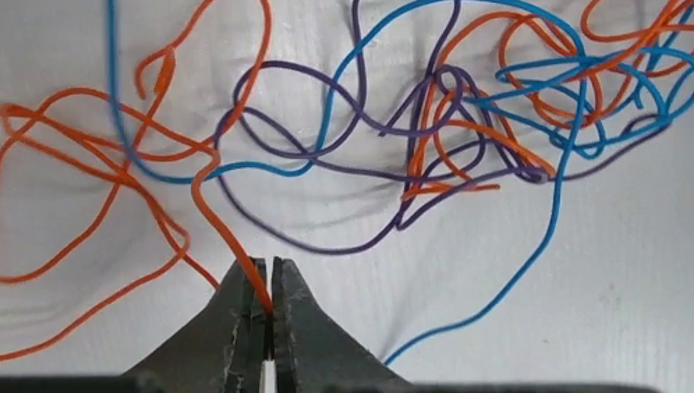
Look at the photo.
(1) Estimate the distance from the camera to the point at (305, 181).
A. 0.197 m B. 0.124 m
Solution: A. 0.197 m
(2) The point at (531, 162) is how far from the camera?
A. 0.106 m B. 0.051 m C. 0.220 m
Solution: C. 0.220 m
(3) Which one is deeper in the image, the point at (63, 311) or the point at (284, 279)?
A. the point at (284, 279) B. the point at (63, 311)
Solution: B. the point at (63, 311)
(4) Distance between the point at (305, 181) and the point at (531, 162) please
A. 0.039 m B. 0.357 m C. 0.170 m D. 0.081 m
Solution: D. 0.081 m
